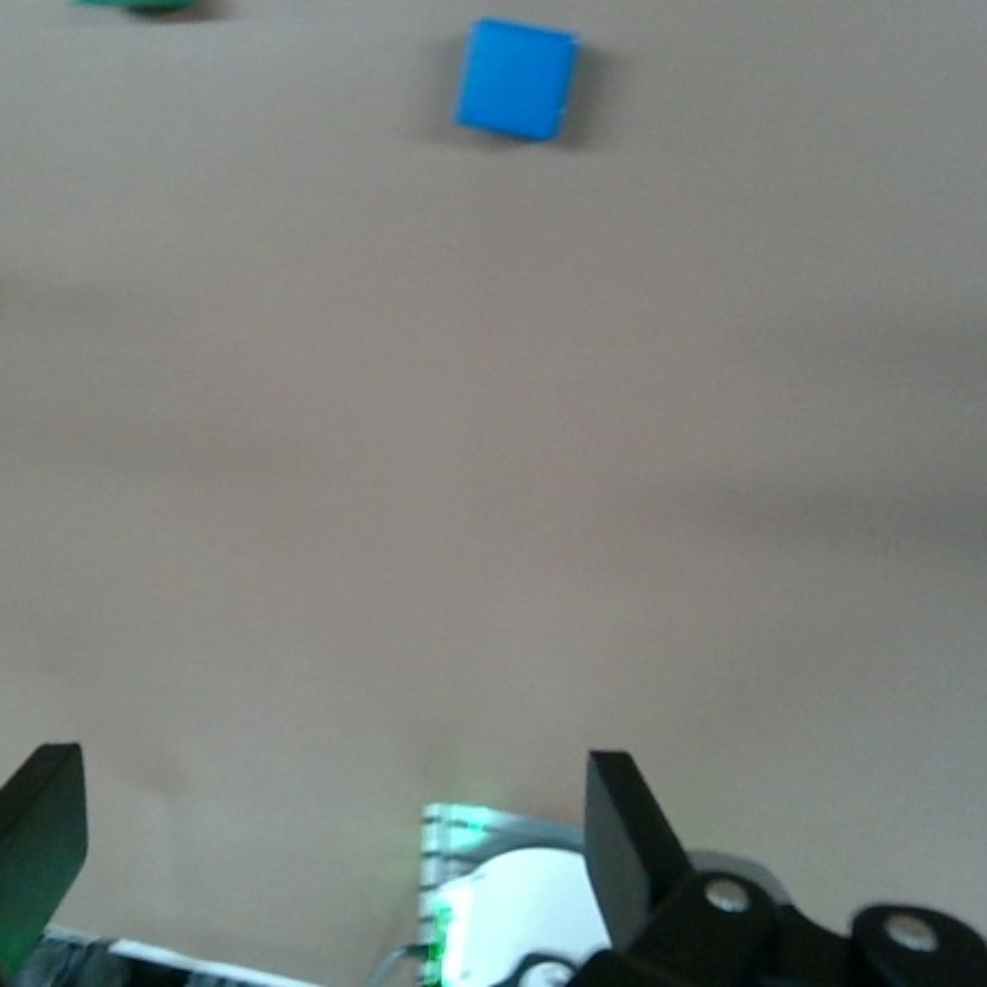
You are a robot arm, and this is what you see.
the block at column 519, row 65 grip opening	5.1 cm
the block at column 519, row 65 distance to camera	41.7 cm
